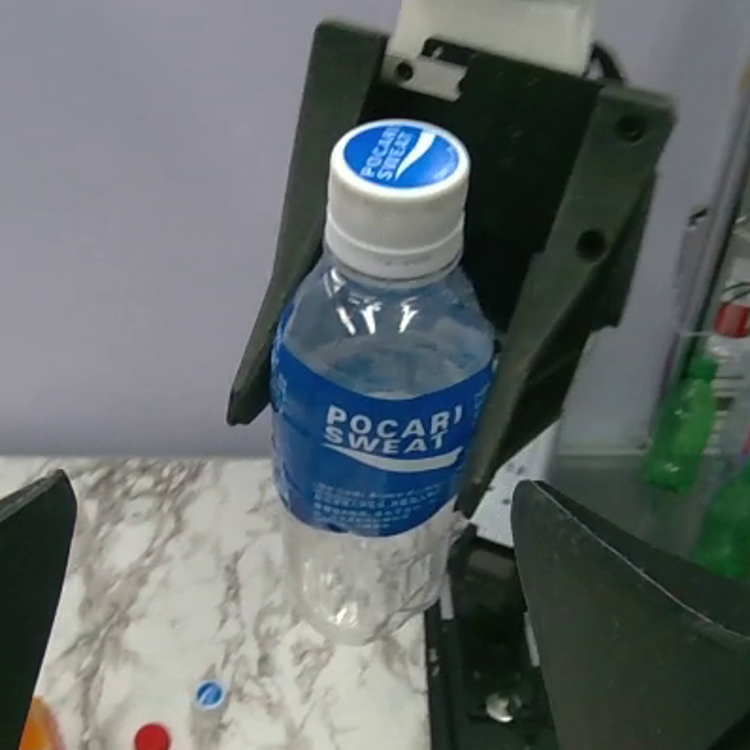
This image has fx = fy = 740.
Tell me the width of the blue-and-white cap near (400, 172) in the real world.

Best guess: 3.0 centimeters.

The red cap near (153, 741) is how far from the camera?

The camera is 66.1 centimeters from the red cap near (153, 741).

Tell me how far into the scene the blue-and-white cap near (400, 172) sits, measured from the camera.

Somewhere near 15.6 centimeters.

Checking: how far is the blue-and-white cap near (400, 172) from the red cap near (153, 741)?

It's about 64.0 centimeters.

